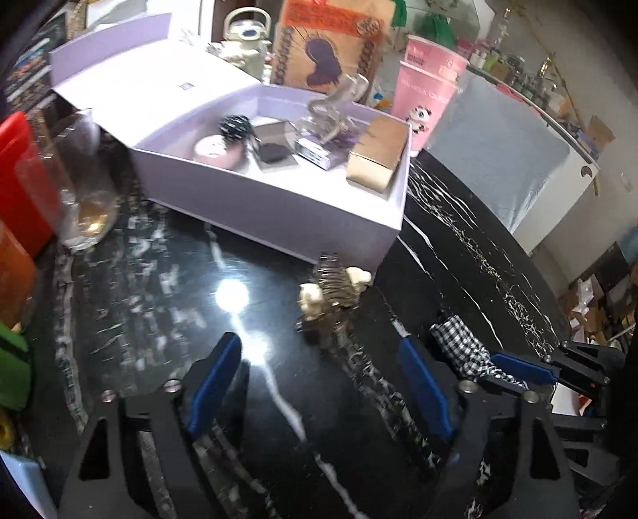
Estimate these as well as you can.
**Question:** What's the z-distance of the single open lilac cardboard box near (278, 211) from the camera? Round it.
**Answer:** ~15cm

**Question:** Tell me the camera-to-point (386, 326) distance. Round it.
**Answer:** ~16cm

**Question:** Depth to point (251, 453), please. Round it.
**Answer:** ~11cm

